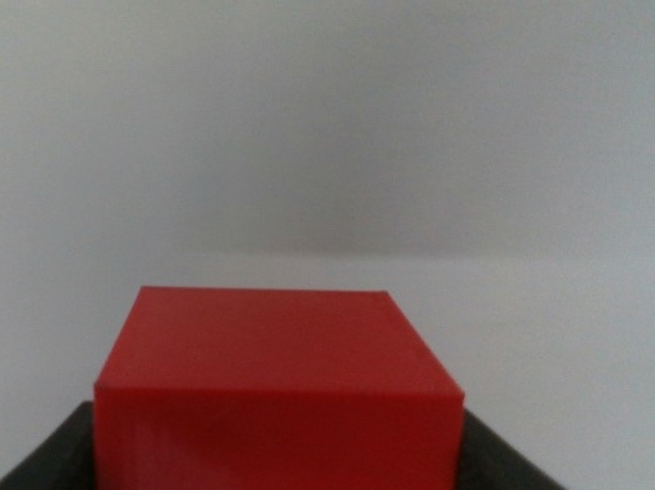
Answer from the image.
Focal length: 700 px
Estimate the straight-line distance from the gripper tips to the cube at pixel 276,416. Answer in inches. About 0.7 in.
